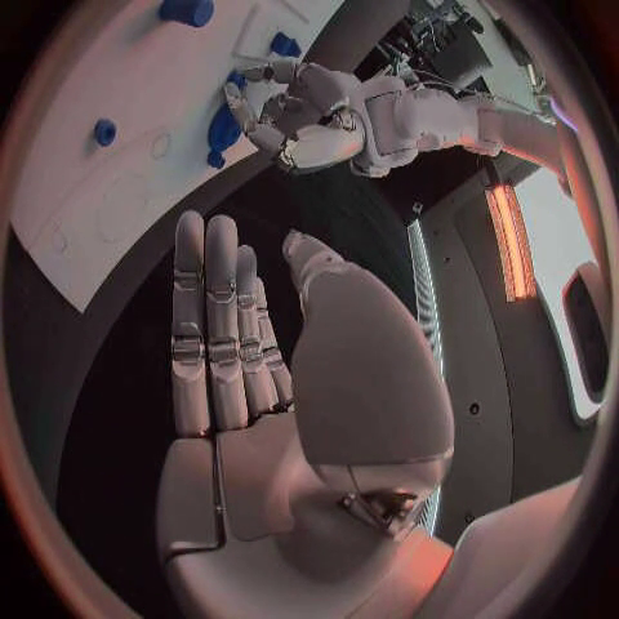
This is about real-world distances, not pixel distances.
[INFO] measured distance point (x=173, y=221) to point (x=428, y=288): 251cm
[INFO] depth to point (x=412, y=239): 250cm
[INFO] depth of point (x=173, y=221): 21cm
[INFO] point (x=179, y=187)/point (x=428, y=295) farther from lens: point (x=428, y=295)
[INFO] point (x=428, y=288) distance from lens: 193cm
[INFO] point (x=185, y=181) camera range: 17cm
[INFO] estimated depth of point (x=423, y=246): 222cm
